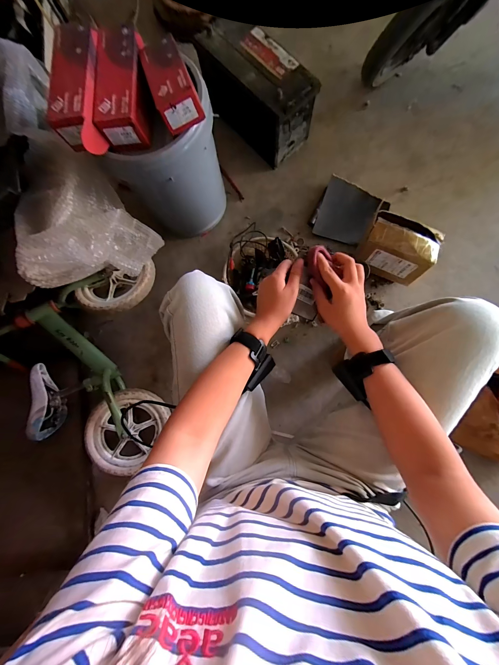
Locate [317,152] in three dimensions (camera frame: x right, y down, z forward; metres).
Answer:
(0.247, -0.648, 0.927)

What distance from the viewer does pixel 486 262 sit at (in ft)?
2.709

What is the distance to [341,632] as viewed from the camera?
0.166m

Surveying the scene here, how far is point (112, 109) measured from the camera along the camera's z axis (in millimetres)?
528

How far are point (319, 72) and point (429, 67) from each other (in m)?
0.380

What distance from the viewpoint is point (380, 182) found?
911 mm

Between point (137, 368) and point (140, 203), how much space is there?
0.528m

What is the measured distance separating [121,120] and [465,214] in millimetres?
1078

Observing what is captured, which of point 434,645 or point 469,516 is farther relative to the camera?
point 469,516

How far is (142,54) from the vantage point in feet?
1.801

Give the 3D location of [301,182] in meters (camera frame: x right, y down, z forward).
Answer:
(0.188, -0.543, 0.933)

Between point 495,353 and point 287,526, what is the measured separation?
0.365m

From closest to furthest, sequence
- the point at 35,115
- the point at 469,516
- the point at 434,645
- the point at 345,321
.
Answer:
the point at 434,645 → the point at 469,516 → the point at 345,321 → the point at 35,115

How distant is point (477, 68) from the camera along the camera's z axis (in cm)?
96.0

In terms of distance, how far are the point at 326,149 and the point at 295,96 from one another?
0.786ft

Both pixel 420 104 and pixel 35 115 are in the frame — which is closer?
pixel 35 115

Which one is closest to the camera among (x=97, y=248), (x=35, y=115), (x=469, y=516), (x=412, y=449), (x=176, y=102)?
(x=469, y=516)

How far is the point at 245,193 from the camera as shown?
3.064 ft

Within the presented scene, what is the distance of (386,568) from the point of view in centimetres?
18.6

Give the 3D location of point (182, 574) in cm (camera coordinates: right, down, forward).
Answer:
(-4.9, 17.6, 18.7)

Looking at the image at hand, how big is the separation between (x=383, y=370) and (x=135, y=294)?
703 mm

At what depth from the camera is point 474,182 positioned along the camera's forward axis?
0.905 m

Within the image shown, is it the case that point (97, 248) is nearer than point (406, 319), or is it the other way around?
point (406, 319)
